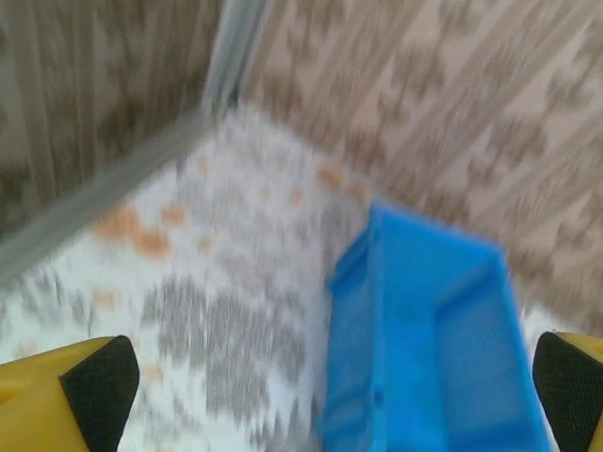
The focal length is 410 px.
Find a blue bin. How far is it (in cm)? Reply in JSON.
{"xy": [430, 379], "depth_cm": 42.2}
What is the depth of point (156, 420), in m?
0.309
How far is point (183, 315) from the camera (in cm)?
36.3
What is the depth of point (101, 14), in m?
0.327
